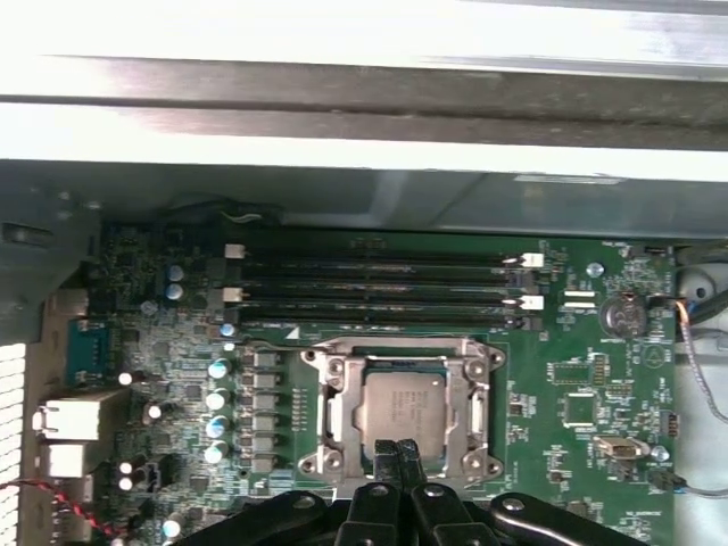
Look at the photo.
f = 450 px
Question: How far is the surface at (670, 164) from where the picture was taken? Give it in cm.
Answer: Roughly 8.3 cm from the viewpoint.

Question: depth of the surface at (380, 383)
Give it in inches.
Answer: I'd say 8.7 in.

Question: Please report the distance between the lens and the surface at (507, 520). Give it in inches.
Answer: The depth is 4.0 in.

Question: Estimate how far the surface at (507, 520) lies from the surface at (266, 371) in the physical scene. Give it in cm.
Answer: Roughly 14.6 cm.

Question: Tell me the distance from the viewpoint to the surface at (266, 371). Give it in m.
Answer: It's 0.223 m away.

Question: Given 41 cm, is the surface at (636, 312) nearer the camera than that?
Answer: yep

